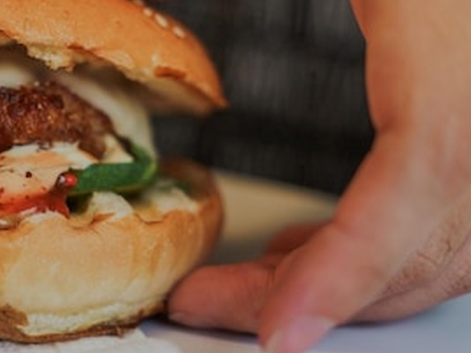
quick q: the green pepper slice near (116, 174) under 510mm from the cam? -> Yes
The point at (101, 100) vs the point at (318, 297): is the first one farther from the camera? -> Yes
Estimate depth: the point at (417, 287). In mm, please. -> 345mm, roughly.
